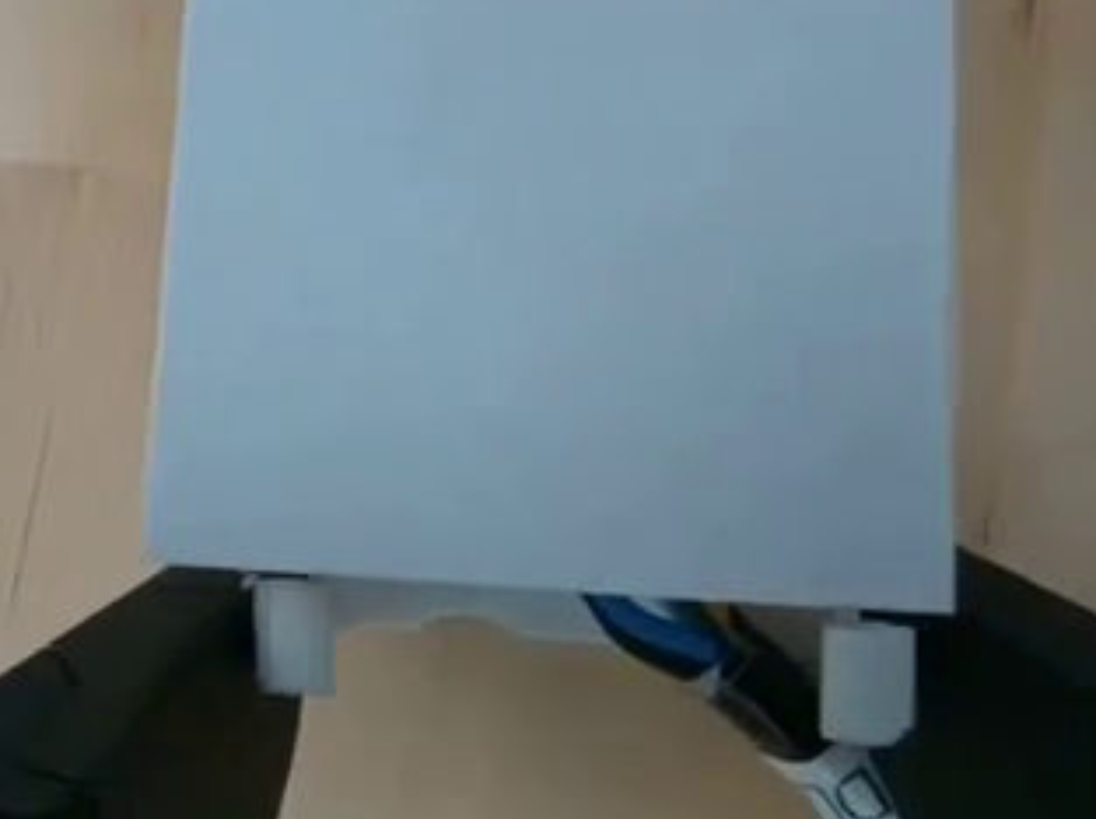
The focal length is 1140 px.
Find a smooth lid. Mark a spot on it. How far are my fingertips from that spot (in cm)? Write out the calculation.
Where the fingertips would meet: at (591, 572), depth ≈ 11.0 cm
Smooth lid: at (562, 152), depth ≈ 7.8 cm
Forward = object depth - fingertip depth = 7.8 - 11.0 = -3.2 cm
Right of the fingertips ≈ -0.5 cm
Down from the fingertips ≈ -3.4 cm
Straight-line distance = √(forward² + right² + down²) = √((-3.2)² + (-0.5)² + (-3.4)²) = 4.7 cm
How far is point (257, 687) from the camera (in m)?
0.084
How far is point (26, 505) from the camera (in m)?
0.128
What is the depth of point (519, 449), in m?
0.076
